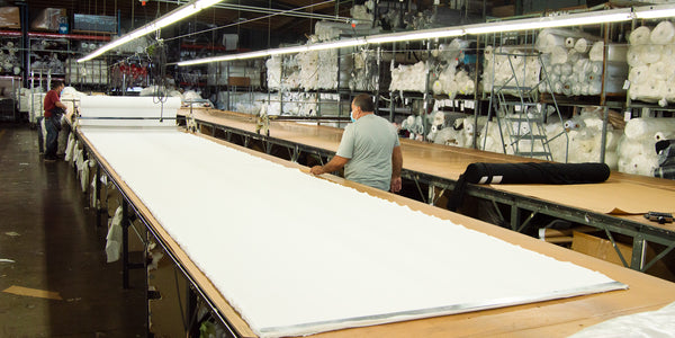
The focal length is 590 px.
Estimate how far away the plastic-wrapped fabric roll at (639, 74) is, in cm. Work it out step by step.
Endpoints: (628, 73), (649, 73)
Physical span ≈ 22.1 cm
Span in pixels = 649 - 628 = 21 px
Distance = focal length × physical span / span in pixels = 590 × 22.1 / 21 = 620.9 cm
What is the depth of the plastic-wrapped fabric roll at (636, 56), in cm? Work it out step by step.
Endpoints: (635, 46), (635, 66)
Physical span ≈ 21.9 cm
Span in pixels = 66 - 46 = 20 px
Distance = focal length × physical span / span in pixels = 590 × 21.9 / 20 = 646.0 cm
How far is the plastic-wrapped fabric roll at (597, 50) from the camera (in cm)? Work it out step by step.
Endpoints: (596, 41), (596, 61)
Physical span ≈ 23.0 cm
Span in pixels = 61 - 41 = 20 px
Distance = focal length × physical span / span in pixels = 590 × 23.0 / 20 = 678.5 cm
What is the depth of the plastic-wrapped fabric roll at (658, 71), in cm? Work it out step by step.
Endpoints: (648, 67), (666, 67)
Physical span ≈ 19.1 cm
Span in pixels = 666 - 648 = 18 px
Distance = focal length × physical span / span in pixels = 590 × 19.1 / 18 = 626.1 cm
